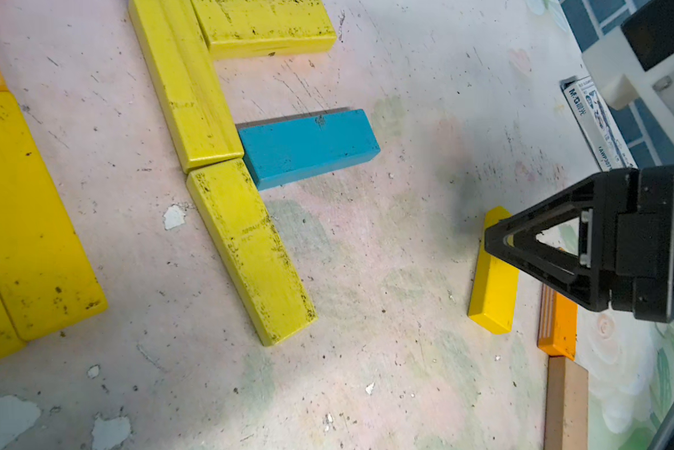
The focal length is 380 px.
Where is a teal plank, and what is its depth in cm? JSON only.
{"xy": [309, 146], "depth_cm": 22.3}
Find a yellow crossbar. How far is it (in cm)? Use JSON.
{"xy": [263, 23], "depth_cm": 22.7}
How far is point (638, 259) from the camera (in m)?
0.18
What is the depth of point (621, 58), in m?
0.19
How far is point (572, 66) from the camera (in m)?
0.47
